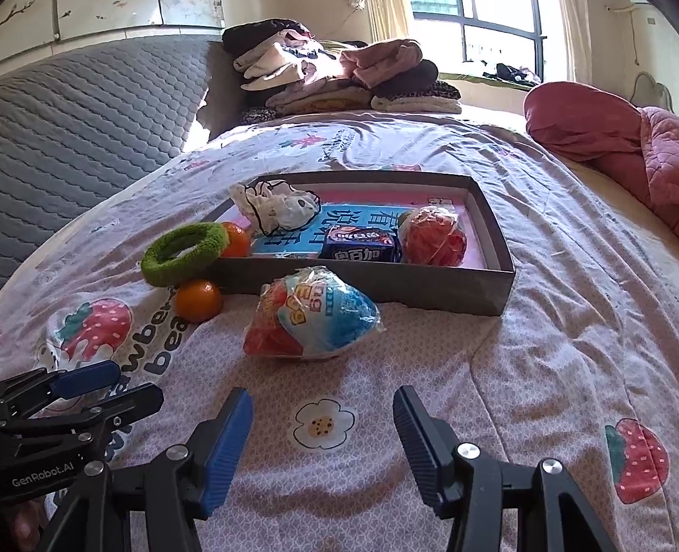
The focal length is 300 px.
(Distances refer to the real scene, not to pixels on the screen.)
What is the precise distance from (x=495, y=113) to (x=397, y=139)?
38.56 inches

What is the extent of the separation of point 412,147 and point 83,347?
24.68 inches

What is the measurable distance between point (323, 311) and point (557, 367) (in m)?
0.155

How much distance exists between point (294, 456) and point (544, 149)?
0.734 meters

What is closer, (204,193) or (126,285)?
(126,285)

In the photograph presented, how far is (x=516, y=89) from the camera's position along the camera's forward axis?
202.5 cm

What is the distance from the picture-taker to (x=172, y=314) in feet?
0.750

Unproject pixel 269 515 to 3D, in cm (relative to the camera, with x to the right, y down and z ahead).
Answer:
(-3.2, 11.1, 10.5)

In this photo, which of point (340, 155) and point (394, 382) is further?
point (340, 155)

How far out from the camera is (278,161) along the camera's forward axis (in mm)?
567

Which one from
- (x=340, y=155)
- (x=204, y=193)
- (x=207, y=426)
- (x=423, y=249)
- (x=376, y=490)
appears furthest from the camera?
(x=340, y=155)

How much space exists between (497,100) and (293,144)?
8.394ft

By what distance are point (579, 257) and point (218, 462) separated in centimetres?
34.0

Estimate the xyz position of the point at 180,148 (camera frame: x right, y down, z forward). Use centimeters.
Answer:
(-57.5, -49.2, 93.4)

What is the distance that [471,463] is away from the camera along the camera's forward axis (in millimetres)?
66

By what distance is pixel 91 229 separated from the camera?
0.432 metres

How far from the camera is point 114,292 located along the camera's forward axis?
26.8 cm

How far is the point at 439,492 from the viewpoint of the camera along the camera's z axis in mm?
61

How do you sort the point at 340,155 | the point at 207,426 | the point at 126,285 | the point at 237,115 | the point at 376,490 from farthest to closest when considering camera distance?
the point at 237,115 > the point at 340,155 > the point at 126,285 > the point at 376,490 > the point at 207,426

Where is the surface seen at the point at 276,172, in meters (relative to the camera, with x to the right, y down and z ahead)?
(-0.109, -0.186, 0.505)

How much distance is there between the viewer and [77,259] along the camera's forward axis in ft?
1.133

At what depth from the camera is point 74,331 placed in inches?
8.63

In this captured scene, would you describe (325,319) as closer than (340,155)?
Yes
